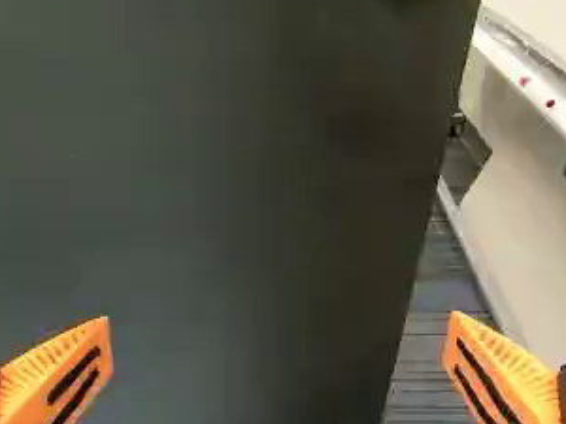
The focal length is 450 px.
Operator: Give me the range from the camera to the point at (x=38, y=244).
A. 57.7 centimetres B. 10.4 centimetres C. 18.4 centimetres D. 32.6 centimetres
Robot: D
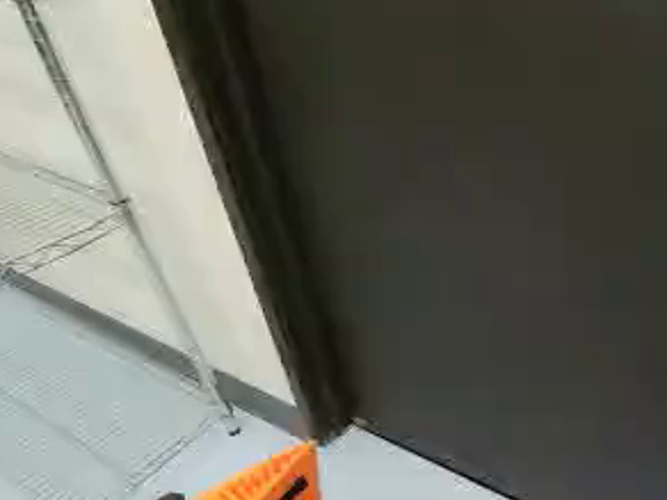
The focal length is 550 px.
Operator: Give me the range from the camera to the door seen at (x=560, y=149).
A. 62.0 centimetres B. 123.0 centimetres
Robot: A
